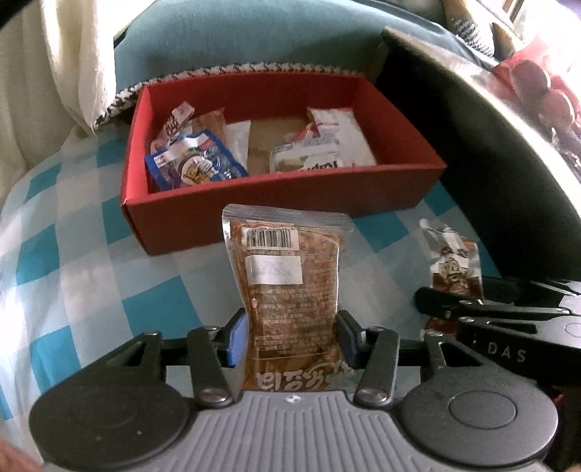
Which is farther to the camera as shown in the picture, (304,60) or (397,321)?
(304,60)

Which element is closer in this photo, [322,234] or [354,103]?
[322,234]

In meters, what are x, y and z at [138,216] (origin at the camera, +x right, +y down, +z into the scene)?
(-0.103, -0.024, 0.158)

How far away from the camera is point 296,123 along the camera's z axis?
31.9 cm

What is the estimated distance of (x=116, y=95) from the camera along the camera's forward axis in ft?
0.680

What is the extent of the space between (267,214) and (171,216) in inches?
2.68

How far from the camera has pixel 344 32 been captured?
26.9cm

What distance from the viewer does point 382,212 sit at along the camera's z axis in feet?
0.884

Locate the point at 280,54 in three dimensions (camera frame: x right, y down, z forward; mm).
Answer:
(-15, -237, 262)

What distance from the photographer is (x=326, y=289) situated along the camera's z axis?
15.3 cm

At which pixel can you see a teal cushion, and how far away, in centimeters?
(225, 32), 21.7 centimeters

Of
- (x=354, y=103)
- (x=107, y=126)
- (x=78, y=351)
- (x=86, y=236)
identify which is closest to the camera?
(x=78, y=351)

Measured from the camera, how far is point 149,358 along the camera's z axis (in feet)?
0.236

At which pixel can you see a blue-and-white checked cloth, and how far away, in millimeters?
(73, 290), 170 millimeters

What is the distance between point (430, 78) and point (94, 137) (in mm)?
433

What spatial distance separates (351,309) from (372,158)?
0.551ft

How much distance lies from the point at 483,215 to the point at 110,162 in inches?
17.55

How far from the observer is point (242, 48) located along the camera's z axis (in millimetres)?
238

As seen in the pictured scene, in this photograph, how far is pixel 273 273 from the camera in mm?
150

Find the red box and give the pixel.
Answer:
[275,200]
